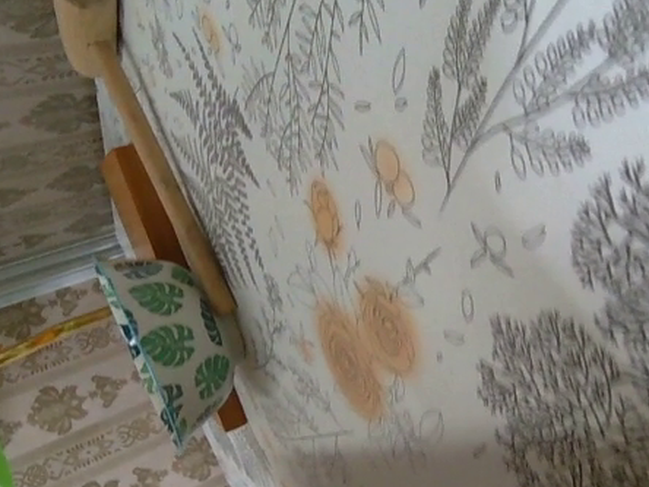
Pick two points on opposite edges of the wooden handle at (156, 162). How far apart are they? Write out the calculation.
True size ≈ 15.3 cm
Edges: (101, 42), (226, 313)
Size in the image = √((226 − 101)² + (313 − 42)²) = 298 px
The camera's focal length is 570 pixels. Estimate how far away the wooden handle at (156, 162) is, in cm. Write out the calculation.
Depth = focal length × true size / size in the image = 570 × 15.3 / 298 = 29.3 cm
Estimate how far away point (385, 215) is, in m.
0.14
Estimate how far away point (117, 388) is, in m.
0.80
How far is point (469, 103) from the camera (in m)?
0.10
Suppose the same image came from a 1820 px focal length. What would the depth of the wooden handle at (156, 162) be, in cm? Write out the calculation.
Depth = focal length × true size / size in the image = 1820 × 15.3 / 298 = 93.4 cm
